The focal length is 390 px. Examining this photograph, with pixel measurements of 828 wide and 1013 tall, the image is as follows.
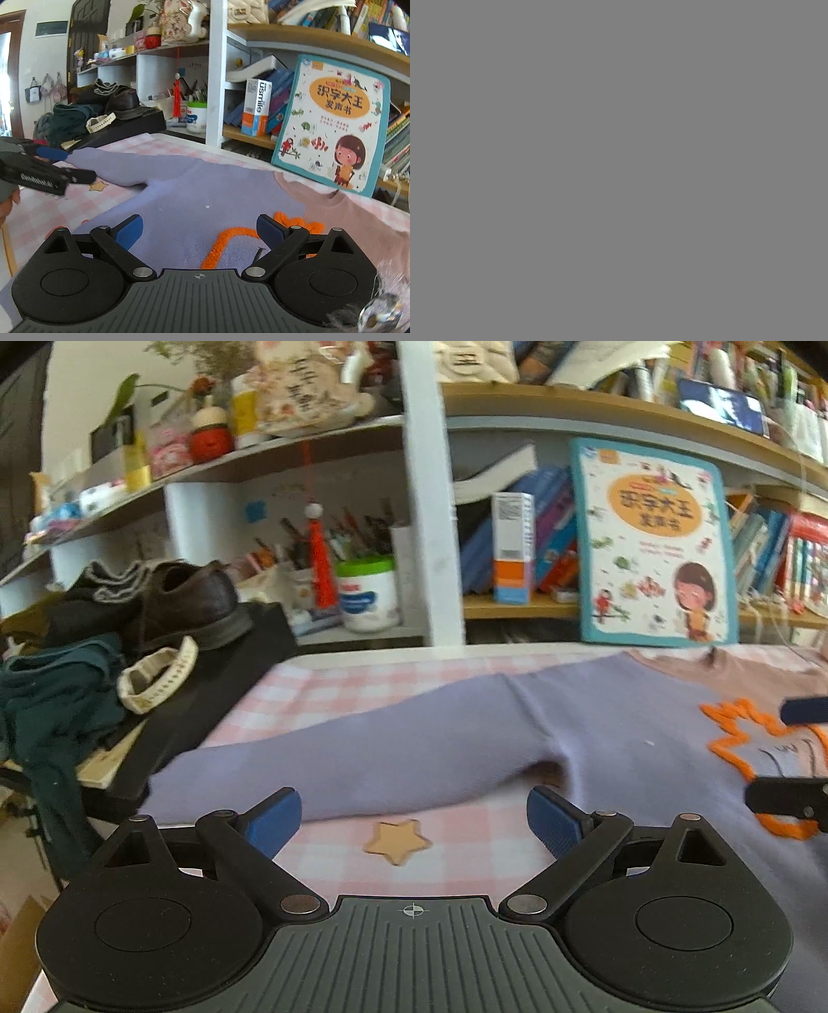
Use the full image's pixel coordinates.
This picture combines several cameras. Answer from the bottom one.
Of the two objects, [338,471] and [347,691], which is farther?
[338,471]

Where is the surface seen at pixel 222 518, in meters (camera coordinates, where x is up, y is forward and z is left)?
(0.342, 0.617, 0.369)

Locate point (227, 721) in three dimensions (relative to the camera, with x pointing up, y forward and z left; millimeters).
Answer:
(-23, 337, 179)

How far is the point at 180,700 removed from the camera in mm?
322

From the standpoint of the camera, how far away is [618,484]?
15.75 inches

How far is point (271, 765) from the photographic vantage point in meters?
0.275

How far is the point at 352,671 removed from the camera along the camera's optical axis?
0.434 meters

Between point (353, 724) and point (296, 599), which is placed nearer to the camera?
point (353, 724)

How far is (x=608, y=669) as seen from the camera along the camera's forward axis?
1.146 ft

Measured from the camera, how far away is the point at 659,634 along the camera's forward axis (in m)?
0.415

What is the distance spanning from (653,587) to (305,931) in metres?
0.513

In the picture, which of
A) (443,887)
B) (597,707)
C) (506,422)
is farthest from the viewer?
(506,422)

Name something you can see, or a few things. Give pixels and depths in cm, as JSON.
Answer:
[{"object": "black box", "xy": [206, 703], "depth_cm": 33.0}, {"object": "brown shoe", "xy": [191, 604], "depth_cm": 36.5}, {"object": "pink checked tabletop", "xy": [465, 837], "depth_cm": 20.3}, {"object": "sweater", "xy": [594, 734], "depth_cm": 25.7}]

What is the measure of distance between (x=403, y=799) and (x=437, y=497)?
333 millimetres

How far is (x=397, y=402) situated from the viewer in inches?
15.79

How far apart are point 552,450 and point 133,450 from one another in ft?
3.004

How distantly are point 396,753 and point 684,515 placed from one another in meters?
0.486

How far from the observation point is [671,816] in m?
0.177
